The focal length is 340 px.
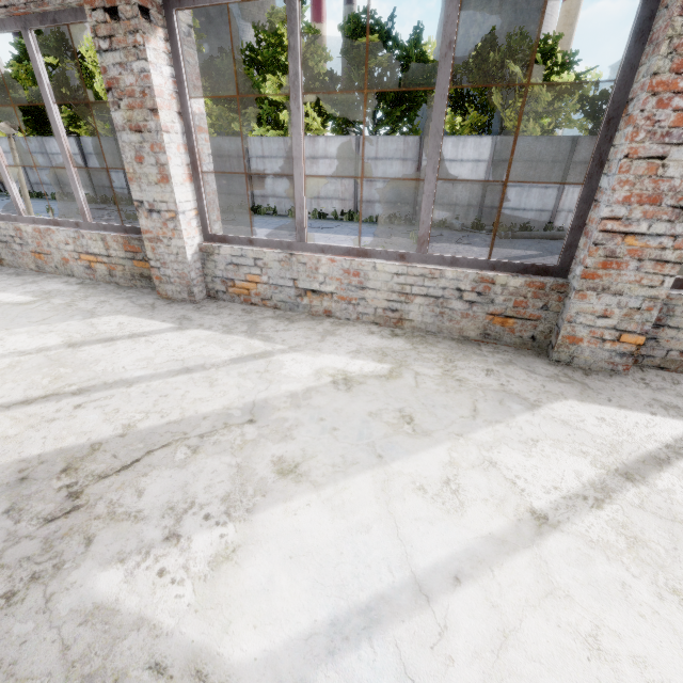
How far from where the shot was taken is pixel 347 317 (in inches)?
151

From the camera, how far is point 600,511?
180 centimetres

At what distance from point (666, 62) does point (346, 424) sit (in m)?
3.01

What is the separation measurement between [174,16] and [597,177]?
3.97 m

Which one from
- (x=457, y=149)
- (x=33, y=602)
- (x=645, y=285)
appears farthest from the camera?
(x=457, y=149)

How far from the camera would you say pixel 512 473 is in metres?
2.01

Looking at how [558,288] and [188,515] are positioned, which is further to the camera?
[558,288]

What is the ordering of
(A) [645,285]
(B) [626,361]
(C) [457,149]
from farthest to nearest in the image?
(C) [457,149] > (B) [626,361] > (A) [645,285]

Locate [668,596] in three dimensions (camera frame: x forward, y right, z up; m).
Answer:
(1.45, 1.39, -1.08)

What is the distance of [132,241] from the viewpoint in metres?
4.37

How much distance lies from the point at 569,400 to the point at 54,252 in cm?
657

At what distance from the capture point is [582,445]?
87.1 inches

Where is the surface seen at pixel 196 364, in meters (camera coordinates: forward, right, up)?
(3.00, -1.27, -0.20)

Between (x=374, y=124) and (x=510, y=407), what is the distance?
22173 millimetres

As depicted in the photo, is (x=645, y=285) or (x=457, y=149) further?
(x=457, y=149)

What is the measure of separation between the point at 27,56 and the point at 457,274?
3058 centimetres

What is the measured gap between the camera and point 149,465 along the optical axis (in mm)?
2016

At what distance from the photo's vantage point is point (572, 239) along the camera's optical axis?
291 cm

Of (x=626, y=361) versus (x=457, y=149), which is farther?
(x=457, y=149)

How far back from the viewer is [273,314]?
3986mm

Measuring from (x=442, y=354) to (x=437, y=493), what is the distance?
1.57m

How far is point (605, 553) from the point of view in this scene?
1605mm

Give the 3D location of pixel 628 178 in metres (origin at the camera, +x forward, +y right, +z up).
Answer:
(2.38, 2.00, 1.13)
